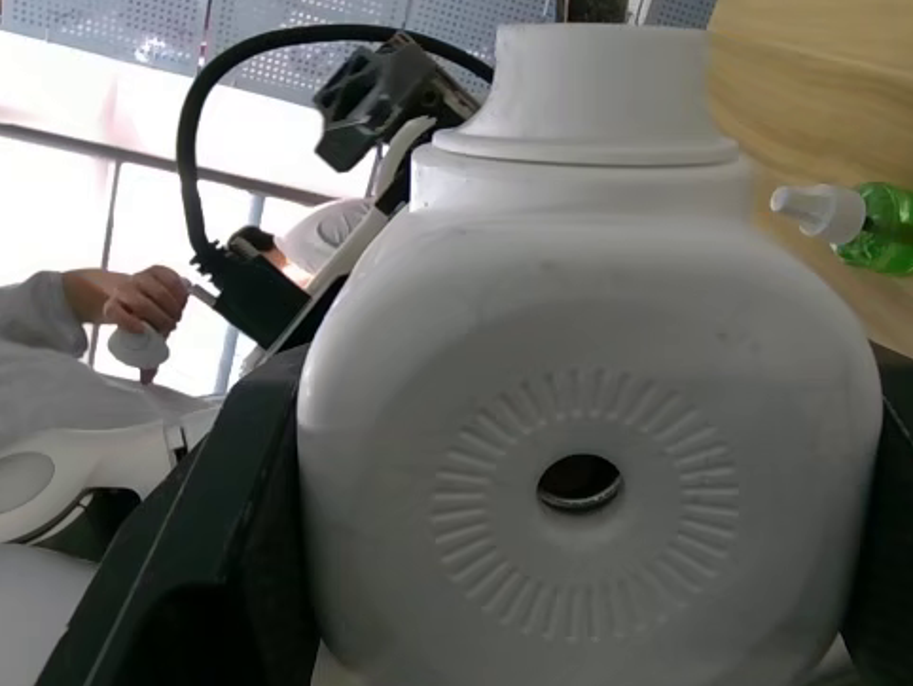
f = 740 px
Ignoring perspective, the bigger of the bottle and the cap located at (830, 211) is the bottle.
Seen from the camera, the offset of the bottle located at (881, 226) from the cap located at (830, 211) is 2.8 cm to the right, 0.7 cm down and 0.6 cm forward.
